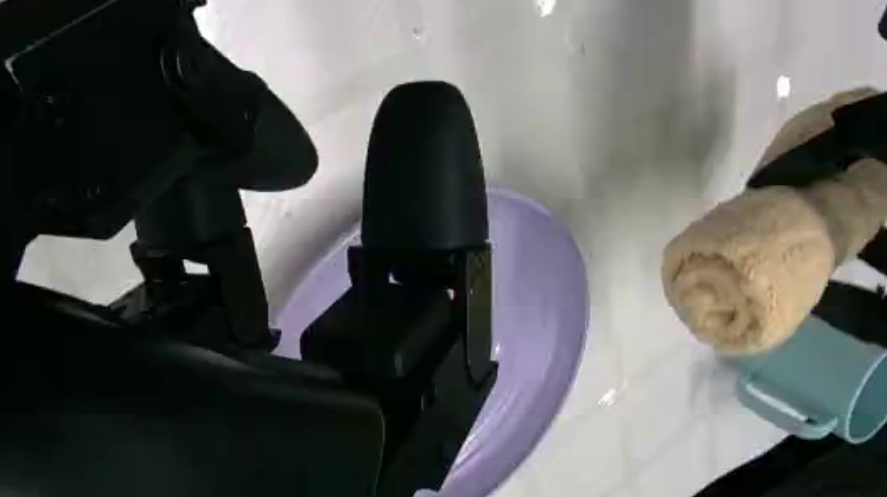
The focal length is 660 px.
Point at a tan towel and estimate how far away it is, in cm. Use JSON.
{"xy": [747, 270], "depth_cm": 27.2}
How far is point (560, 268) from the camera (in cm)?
37.1
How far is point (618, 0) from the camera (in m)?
0.35
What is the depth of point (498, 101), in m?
0.33
